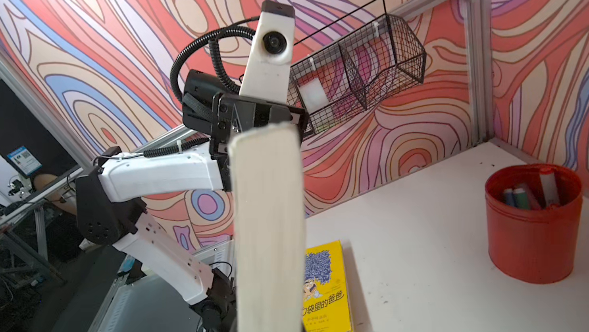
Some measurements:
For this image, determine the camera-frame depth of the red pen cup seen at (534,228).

15 in

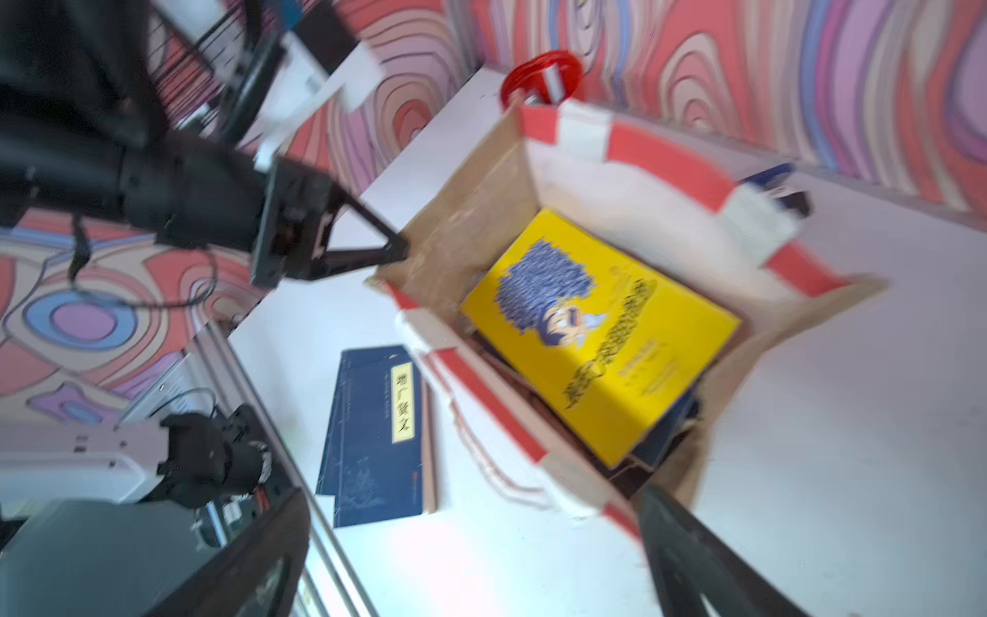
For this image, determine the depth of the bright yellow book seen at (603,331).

12 in

